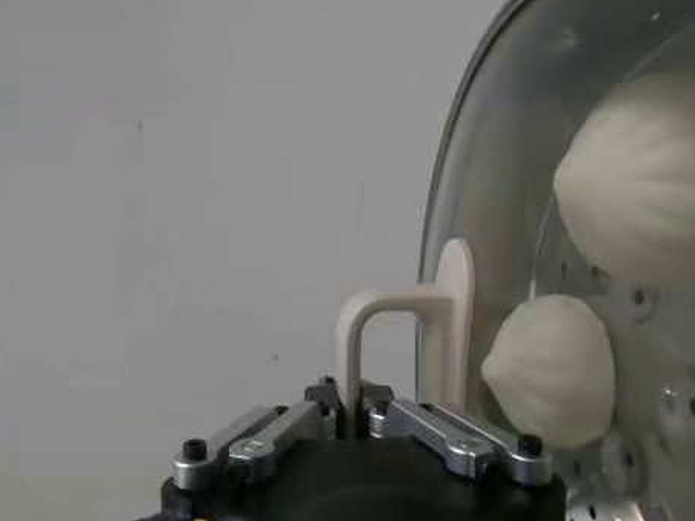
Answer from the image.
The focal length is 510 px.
the baozi located at (549,372), width
roughly 6.2 centimetres
camera to the baozi located at (549,372) distance pls
roughly 24.1 centimetres
